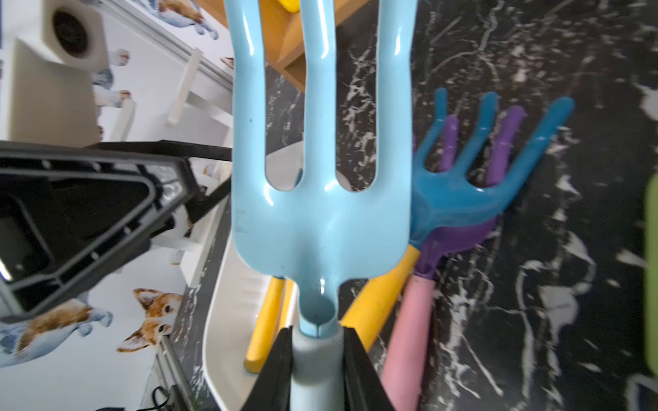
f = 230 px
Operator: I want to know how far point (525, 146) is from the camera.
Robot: 154 millimeters
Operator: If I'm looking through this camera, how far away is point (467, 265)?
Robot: 159 millimeters
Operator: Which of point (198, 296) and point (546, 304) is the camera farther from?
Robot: Point (198, 296)
